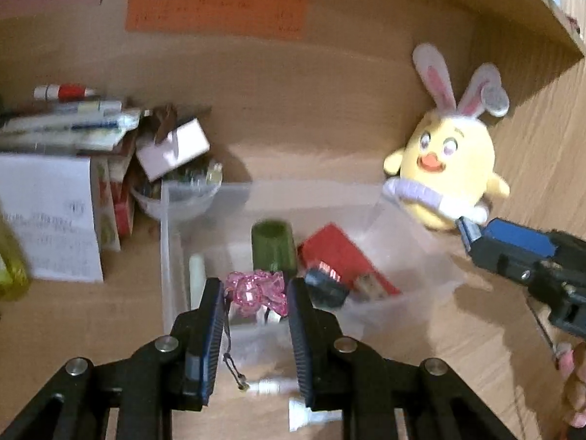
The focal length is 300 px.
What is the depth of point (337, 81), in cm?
37.1
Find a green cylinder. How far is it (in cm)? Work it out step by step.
Location: (273, 244)
Edges: (252, 250), (296, 248)
Size in the image = sqrt((296 - 252)^2 + (250 - 248)^2) = 44 px
Real size ≈ 4.1 cm
Depth = focal length * real size / size in the image = 300 * 4.1 / 44 = 28.0 cm
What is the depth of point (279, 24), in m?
0.308
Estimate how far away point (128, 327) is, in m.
0.233
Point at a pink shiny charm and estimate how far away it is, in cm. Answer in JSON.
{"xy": [257, 295], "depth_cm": 13.1}
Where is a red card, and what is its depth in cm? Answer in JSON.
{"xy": [335, 249], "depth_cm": 31.3}
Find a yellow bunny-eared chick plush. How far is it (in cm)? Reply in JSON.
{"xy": [448, 168], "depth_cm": 34.5}
